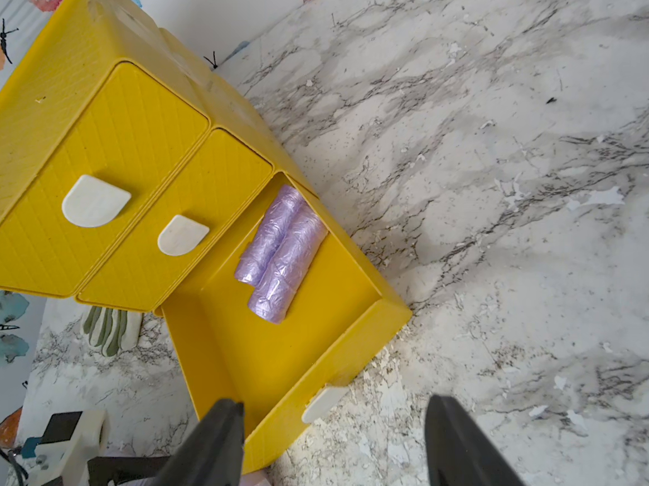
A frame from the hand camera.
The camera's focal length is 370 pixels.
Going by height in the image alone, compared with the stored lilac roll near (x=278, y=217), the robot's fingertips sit lower.
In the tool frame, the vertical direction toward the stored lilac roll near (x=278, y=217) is down.
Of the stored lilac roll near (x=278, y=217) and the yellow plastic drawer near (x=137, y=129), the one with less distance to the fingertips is the yellow plastic drawer.
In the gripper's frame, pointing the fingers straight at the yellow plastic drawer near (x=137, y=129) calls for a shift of 12.5 cm left and 2.2 cm up.
